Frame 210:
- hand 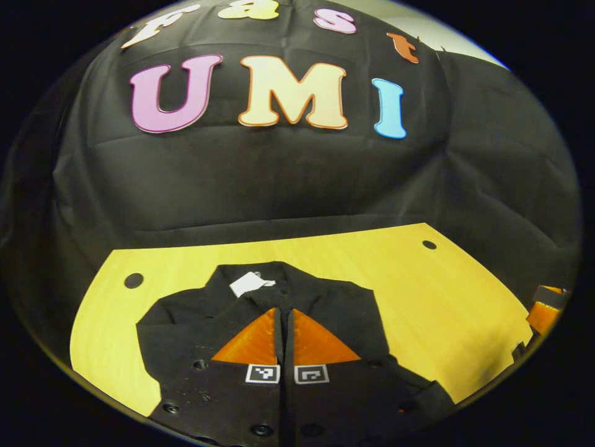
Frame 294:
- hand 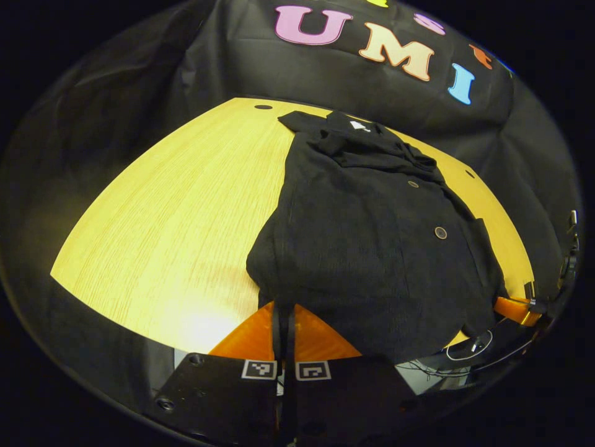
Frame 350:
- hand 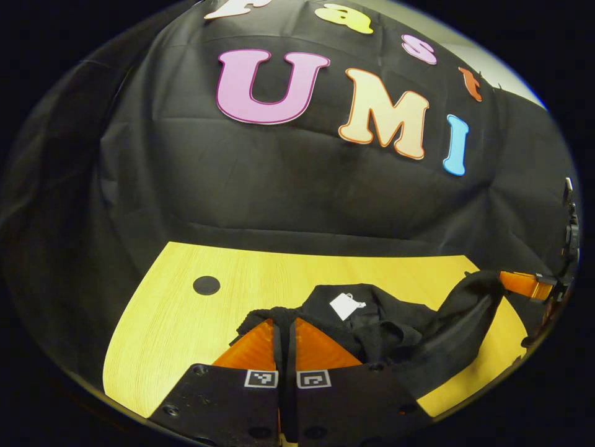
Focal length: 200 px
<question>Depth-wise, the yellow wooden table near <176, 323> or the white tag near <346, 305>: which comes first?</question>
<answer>The yellow wooden table</answer>
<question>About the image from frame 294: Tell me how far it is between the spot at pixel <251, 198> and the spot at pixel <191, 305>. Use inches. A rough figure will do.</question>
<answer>About 5 inches</answer>
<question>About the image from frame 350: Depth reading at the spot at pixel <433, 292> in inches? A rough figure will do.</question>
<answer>About 15 inches</answer>
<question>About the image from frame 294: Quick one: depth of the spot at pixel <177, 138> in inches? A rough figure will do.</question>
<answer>About 11 inches</answer>
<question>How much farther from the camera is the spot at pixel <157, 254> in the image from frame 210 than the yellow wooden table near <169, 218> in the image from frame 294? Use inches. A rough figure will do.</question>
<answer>9 inches</answer>
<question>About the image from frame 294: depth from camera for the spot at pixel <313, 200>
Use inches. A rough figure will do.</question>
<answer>About 9 inches</answer>
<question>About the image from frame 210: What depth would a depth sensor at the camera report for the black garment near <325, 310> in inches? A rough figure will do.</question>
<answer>About 11 inches</answer>
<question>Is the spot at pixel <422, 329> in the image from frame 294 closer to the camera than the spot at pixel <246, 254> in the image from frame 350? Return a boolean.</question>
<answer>True</answer>
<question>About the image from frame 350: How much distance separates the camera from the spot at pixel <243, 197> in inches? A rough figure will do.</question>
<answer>About 22 inches</answer>
